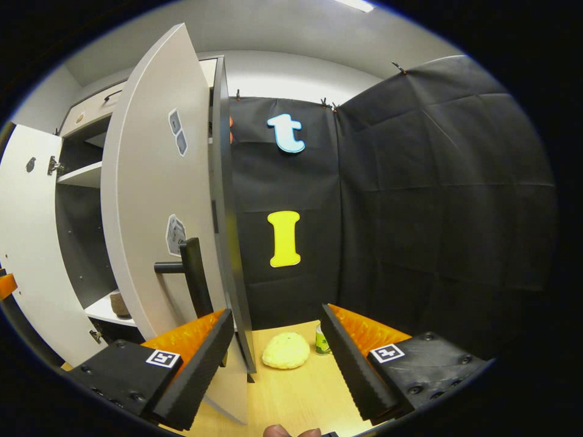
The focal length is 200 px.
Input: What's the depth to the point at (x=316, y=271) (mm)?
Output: Looks like 1057 mm.
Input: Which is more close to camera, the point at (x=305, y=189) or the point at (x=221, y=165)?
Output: I'd say the point at (x=221, y=165).
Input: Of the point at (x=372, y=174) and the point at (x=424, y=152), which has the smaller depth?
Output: Closer: the point at (x=424, y=152)
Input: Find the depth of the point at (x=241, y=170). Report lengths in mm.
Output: That's 921 mm.
